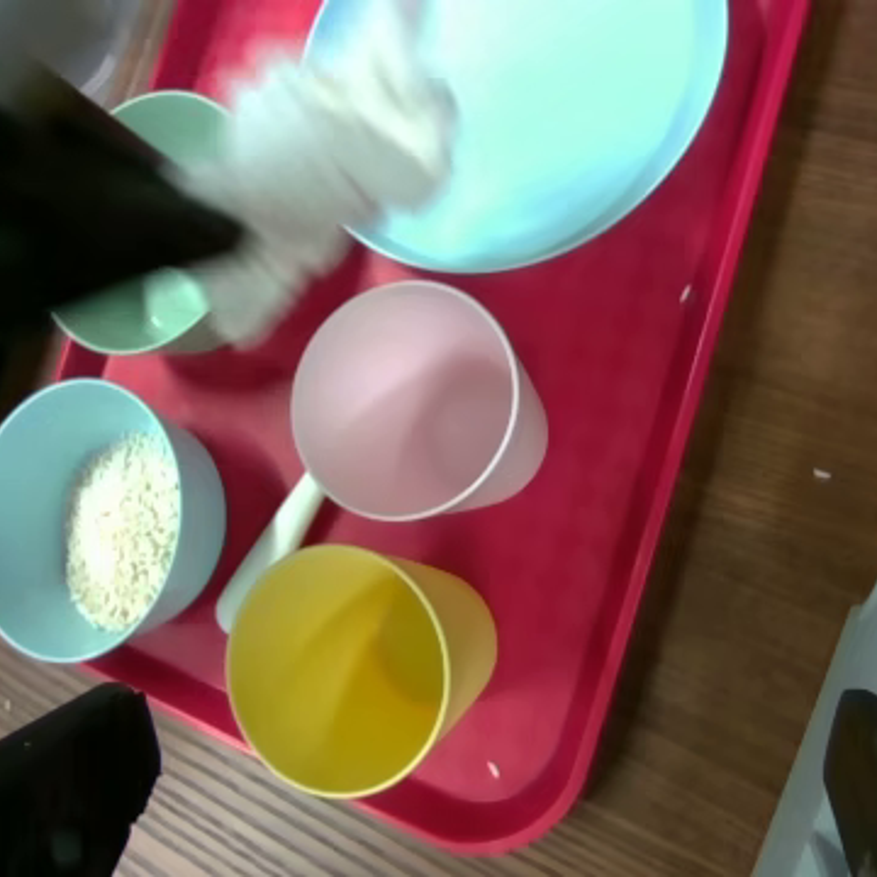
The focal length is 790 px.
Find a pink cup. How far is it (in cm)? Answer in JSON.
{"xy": [417, 410], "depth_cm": 25.6}
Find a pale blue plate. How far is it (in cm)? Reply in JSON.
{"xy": [583, 76], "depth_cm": 33.0}
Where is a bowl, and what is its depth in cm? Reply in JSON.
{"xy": [76, 417], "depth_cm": 35.8}
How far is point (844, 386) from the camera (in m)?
0.285
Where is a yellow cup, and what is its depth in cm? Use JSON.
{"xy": [361, 644], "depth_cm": 31.2}
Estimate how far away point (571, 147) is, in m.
0.328
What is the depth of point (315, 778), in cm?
24.1
